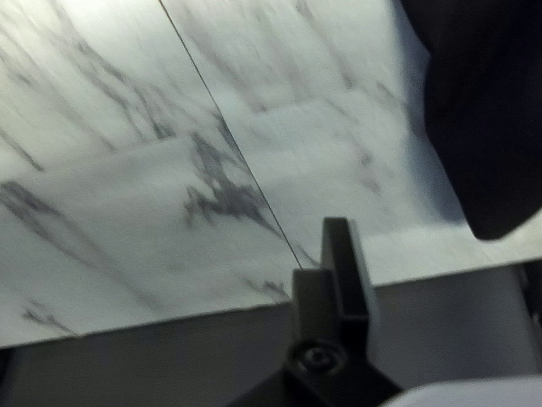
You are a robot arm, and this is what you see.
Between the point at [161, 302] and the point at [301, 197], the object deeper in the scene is the point at [161, 302].
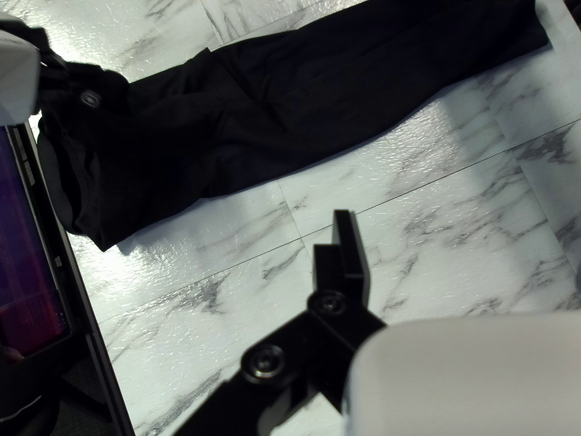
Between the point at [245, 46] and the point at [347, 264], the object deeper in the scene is the point at [245, 46].
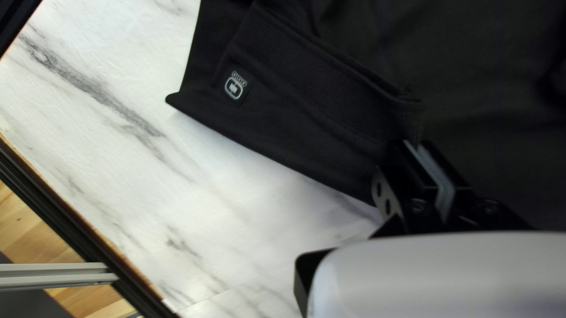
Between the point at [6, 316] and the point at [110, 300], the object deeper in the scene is the point at [6, 316].
